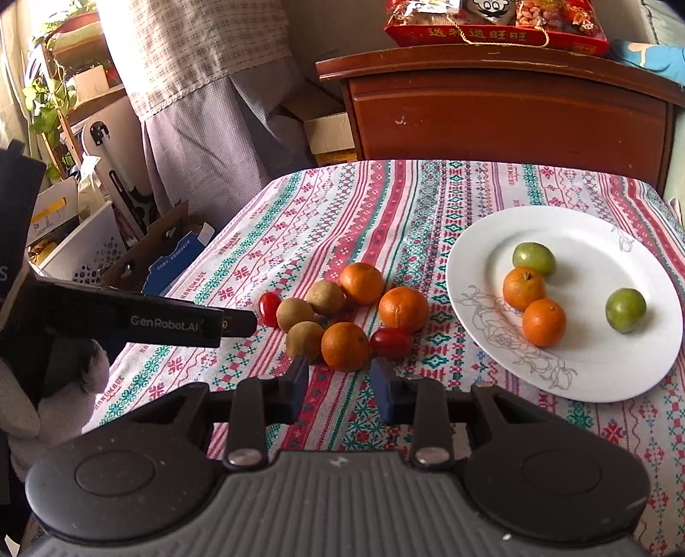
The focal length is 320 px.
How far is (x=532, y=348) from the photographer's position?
0.17 metres

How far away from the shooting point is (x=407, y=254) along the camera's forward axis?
0.888 ft

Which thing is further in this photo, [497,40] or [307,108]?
[307,108]

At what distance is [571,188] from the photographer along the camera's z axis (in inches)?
11.19

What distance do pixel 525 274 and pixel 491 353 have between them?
59 millimetres

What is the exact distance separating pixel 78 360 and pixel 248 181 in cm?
52.3

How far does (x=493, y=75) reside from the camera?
0.27 meters

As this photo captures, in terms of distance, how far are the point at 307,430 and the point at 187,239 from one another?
465 millimetres

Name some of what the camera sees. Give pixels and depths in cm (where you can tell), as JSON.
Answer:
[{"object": "white plate", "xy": [600, 342], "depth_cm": 15.5}, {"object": "red snack bag", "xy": [492, 19]}, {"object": "dark wooden cabinet", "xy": [505, 112], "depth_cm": 29.7}]

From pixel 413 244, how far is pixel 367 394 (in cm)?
14.7

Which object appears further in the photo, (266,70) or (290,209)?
(266,70)

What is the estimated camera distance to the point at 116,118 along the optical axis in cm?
55.2

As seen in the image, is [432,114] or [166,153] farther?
[166,153]

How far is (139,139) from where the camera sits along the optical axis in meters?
0.62

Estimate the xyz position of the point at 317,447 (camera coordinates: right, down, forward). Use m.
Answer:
(-0.012, 0.089, 0.164)

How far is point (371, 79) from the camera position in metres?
0.34

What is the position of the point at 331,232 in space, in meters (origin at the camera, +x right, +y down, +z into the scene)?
(-0.008, -0.058, 0.327)

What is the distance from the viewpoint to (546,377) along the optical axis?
5.72 inches
